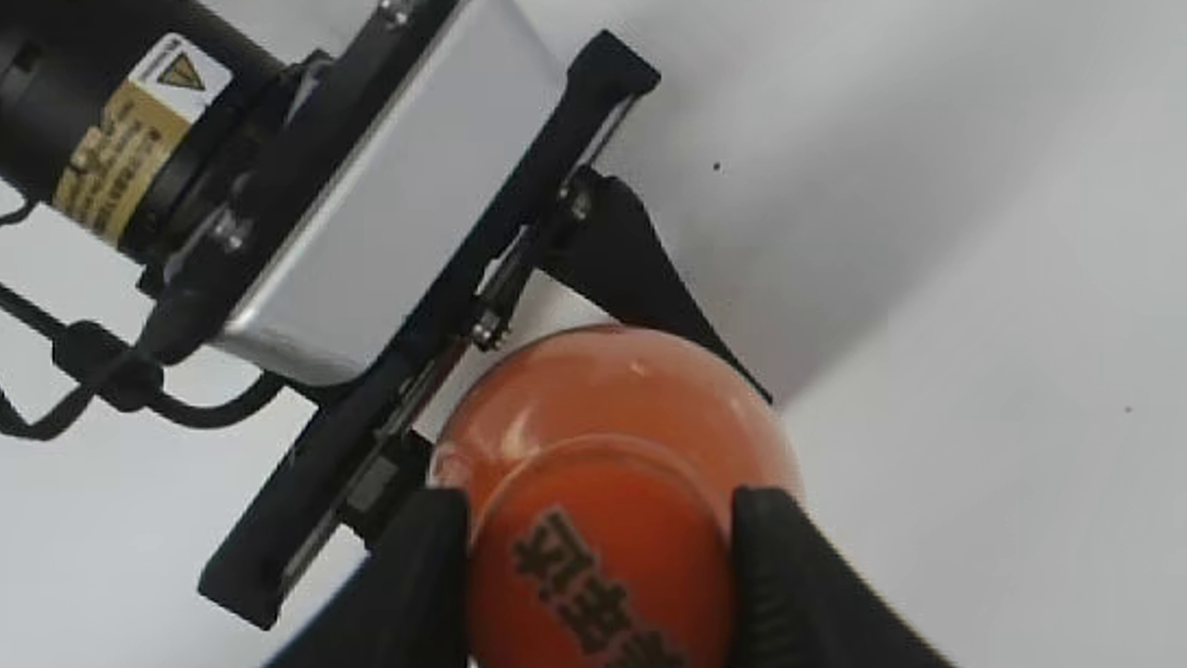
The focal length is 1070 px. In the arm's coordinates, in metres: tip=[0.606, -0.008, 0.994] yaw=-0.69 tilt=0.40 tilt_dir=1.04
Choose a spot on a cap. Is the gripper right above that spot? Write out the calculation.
Cap: pixel (598, 601)
Where the gripper would land: (603, 573)
Error right in the image ≈ 0.000 m
Error up in the image ≈ 0.000 m
Image right, in the arm's axes = (cos(yaw), sin(yaw)) = (cos(-0.69), sin(-0.69)) = (0.771, -0.637)
Image up, in the arm's axes = (-sin(yaw), cos(yaw)) = (0.637, 0.771)
Move = error right × image right + error up × image up = 0.000 × (0.771, -0.637) + 0.000 × (0.637, 0.771) = (0.000, 0.000) m
Target = tip + move = (0.606, -0.008) + (0.000, 0.000) = (0.606, -0.008) m
Distance to move = √(0.000² + 0.000²) = 0.000 m
Lined up (within 0.02 m)? 0.000 < 0.02, so yes
